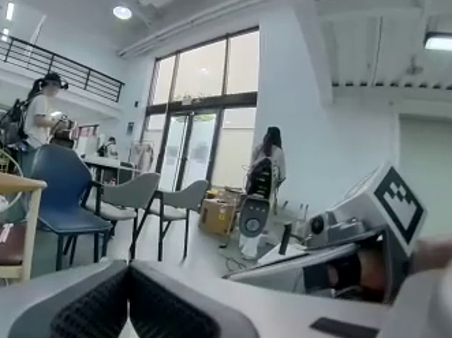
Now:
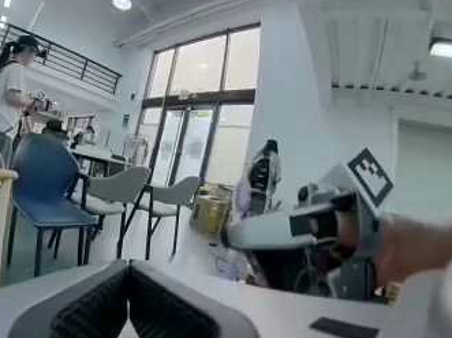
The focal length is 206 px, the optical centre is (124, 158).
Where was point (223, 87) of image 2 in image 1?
[225, 91]
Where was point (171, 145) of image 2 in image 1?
[176, 150]
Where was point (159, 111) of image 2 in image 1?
[163, 117]
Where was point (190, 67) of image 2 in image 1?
[191, 72]
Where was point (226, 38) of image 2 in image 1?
[225, 43]
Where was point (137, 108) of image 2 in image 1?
[141, 115]
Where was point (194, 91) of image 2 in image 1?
[197, 97]
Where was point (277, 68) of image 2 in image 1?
[278, 70]
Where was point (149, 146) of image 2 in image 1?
[154, 152]
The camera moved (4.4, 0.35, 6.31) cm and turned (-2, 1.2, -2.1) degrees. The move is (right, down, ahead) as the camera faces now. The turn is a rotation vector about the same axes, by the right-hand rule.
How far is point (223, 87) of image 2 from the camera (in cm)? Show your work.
Same point in image 1: (225, 91)
Lens distortion: too large to triangulate
Depth ≈ 423.1 cm
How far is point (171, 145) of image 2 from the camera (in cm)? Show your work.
Same point in image 1: (176, 150)
Lens distortion: small
With the camera's turn undone = (176, 150) rotated by (2, -1.2, 2.1) degrees = (172, 145)
Disparity in x = 172 - 171 = 1 px, too small to triangulate
Depth ≈ 505.8 cm
